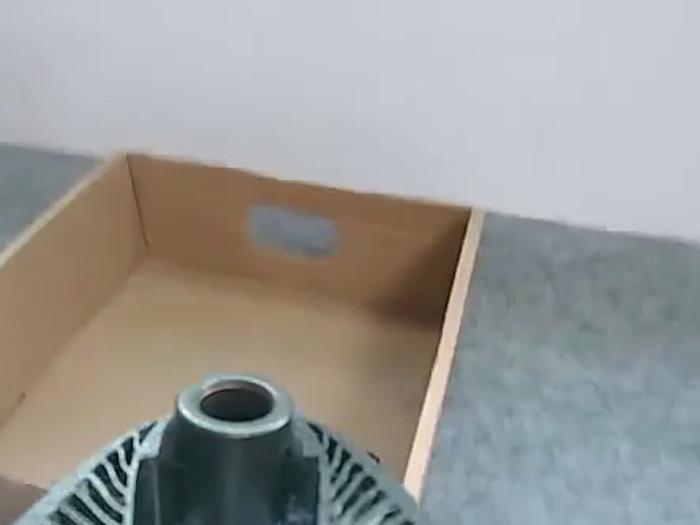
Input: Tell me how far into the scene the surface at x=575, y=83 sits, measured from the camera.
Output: Somewhere near 0.397 meters.
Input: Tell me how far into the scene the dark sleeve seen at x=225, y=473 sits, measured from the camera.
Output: Somewhere near 0.106 meters.
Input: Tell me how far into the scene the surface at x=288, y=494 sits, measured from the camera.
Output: Somewhere near 0.113 meters.
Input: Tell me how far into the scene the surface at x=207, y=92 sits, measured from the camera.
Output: Somewhere near 0.451 meters.
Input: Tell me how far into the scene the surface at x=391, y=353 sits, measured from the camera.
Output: Somewhere near 0.352 meters.
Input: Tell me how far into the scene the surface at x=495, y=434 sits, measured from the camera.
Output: Somewhere near 0.311 meters.
